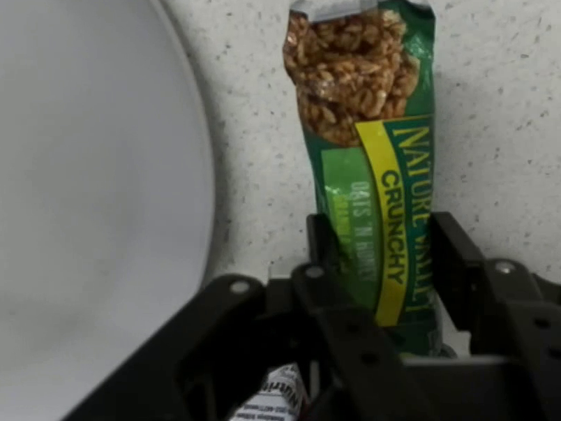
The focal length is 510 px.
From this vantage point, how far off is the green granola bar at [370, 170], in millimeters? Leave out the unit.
150
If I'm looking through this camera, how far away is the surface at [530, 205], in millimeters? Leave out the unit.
222
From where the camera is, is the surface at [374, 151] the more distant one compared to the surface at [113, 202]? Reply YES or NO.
NO
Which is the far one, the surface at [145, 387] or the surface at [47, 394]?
surface at [47, 394]
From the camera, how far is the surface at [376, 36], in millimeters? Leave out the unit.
139
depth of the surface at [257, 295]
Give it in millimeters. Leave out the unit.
121
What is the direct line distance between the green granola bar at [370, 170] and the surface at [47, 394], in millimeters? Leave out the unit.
186
